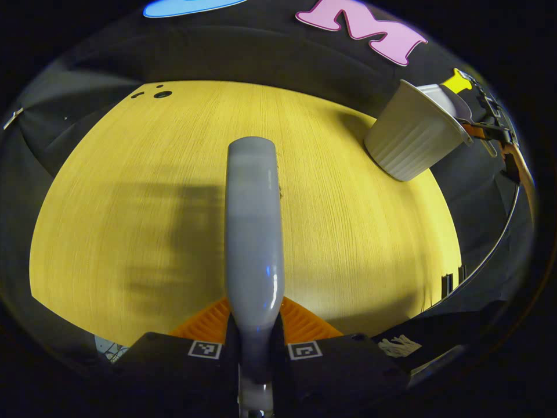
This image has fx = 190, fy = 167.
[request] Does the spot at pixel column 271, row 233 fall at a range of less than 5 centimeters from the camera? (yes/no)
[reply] no
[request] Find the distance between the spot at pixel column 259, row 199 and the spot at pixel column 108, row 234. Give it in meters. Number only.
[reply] 0.241
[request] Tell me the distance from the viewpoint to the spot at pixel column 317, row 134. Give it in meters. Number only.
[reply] 0.419
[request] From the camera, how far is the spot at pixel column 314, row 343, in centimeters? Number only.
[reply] 6.3
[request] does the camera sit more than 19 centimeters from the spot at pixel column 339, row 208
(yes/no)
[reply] yes
